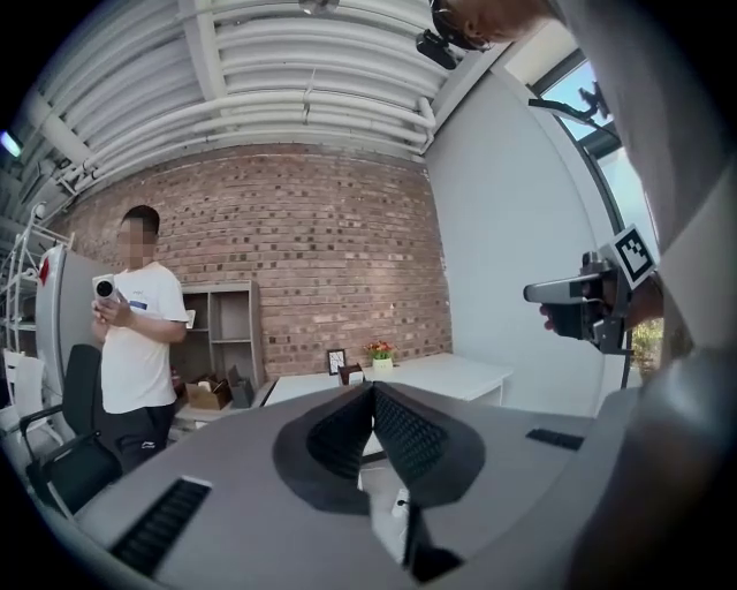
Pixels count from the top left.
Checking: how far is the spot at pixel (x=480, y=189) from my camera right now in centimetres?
about 101.9 cm
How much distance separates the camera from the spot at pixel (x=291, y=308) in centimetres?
about 103.1 cm
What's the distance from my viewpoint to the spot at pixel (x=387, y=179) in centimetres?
about 134.9 cm
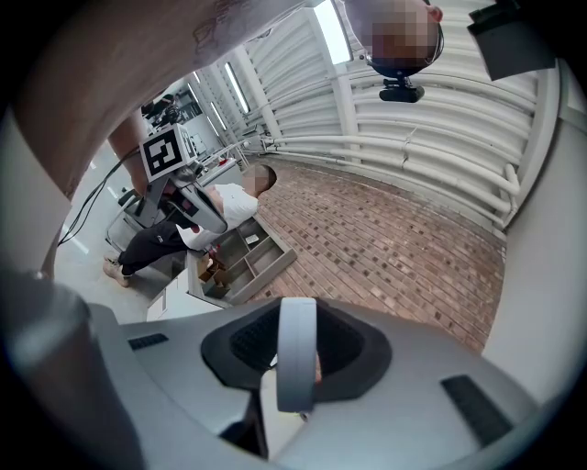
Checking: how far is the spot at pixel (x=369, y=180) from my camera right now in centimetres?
about 146.1 cm
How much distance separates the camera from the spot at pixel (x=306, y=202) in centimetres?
about 153.5 cm
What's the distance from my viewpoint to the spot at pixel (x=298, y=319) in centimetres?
about 9.1 cm
